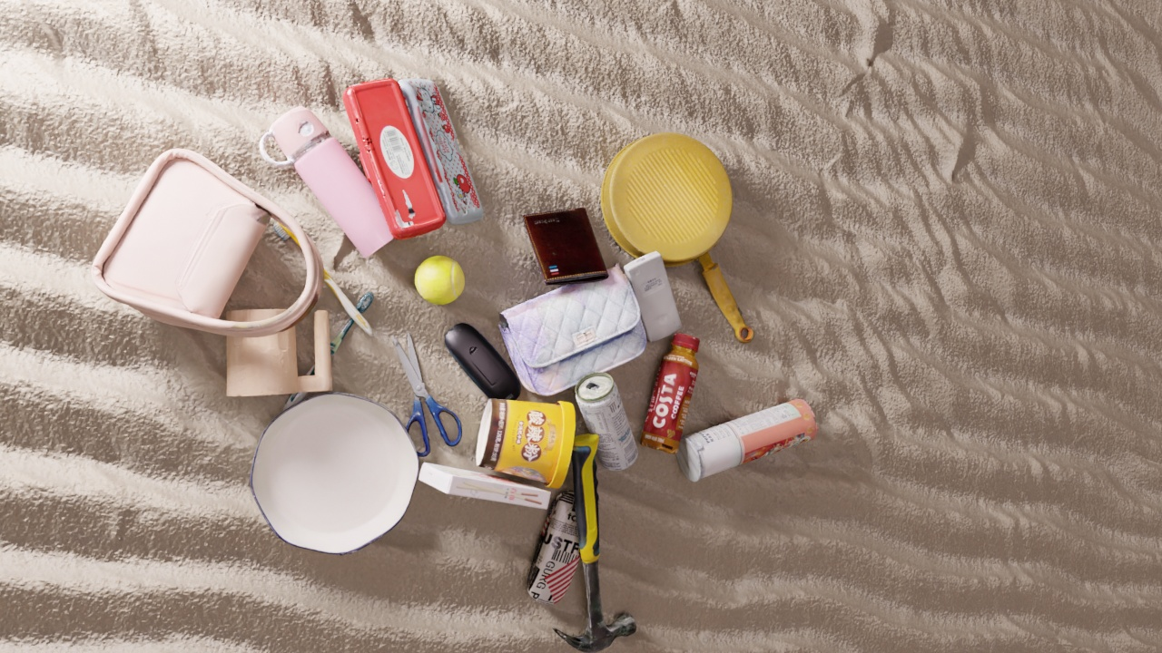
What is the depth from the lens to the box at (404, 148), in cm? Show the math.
Opposite edges: (377, 79), (433, 231)
True size across the view ≈ 20.9 cm
Size in pixels = √((433 - 377)² + (231 - 79)²) = 162 px
Focal length ≈ 830 px
Distance = focal length × true size / size in pixels = 830 × 20.9 / 162 = 107.1 cm
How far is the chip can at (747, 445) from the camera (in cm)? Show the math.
Opposite edges: (678, 463), (814, 414)
True size across the view ≈ 22.0 cm
Size in pixels = √((814 - 678)² + (463 - 414)²) = 145 px
Distance = focal length × true size / size in pixels = 830 × 22.0 / 145 = 125.9 cm
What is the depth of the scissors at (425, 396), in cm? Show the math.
Opposite edges: (396, 339), (448, 445)
True size across the view ≈ 16.1 cm
Size in pixels = √((448 - 396)² + (445 - 339)²) = 118 px
Distance = focal length × true size / size in pixels = 830 × 16.1 / 118 = 113.2 cm
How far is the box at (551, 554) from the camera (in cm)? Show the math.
Opposite edges: (572, 492), (540, 602)
True size across the view ≈ 16.3 cm
Size in pixels = √((572 - 540)² + (602 - 492)²) = 115 px
Distance = focal length × true size / size in pixels = 830 × 16.3 / 115 = 117.6 cm
